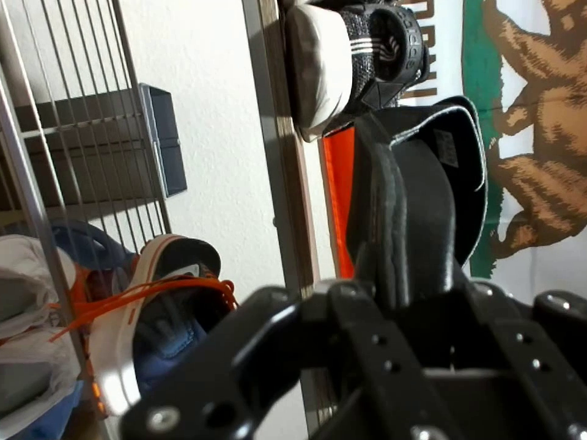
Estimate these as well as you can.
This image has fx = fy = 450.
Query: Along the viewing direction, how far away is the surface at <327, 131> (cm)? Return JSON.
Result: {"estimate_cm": 47.7}
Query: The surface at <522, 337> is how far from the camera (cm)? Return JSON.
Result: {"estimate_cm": 9.8}
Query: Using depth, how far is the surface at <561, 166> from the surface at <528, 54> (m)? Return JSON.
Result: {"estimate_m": 0.261}
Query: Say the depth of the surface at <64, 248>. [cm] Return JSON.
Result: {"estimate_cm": 88.9}
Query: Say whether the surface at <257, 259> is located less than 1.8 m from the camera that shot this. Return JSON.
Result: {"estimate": true}
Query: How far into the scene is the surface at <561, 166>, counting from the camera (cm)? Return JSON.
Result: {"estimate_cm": 98.8}
